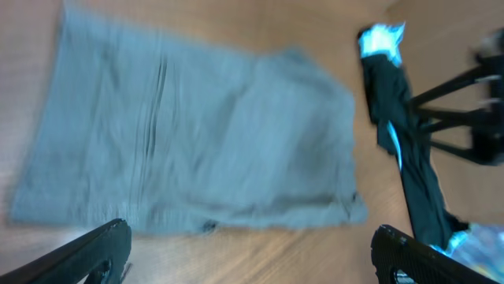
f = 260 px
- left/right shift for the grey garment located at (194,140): left 8 cm
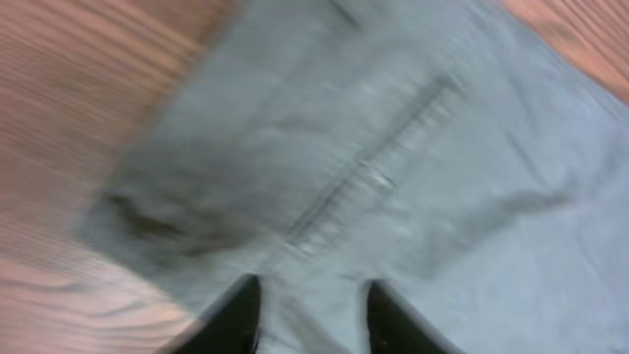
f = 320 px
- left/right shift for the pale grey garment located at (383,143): right 4 cm
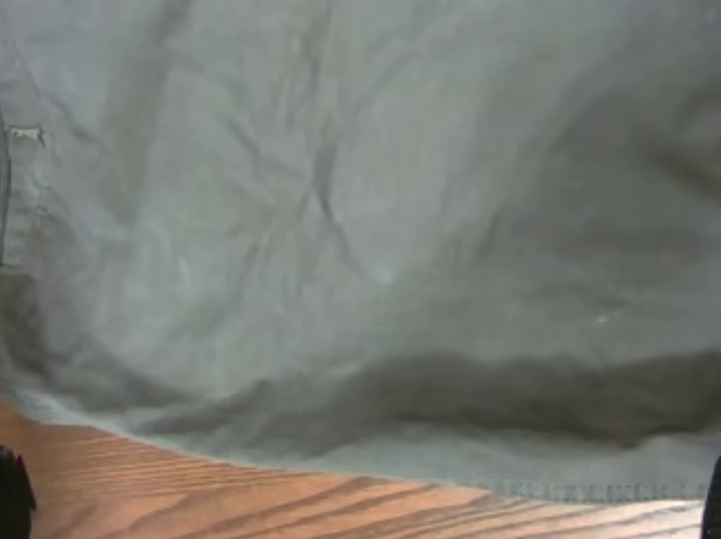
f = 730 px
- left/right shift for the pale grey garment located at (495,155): right 5 cm
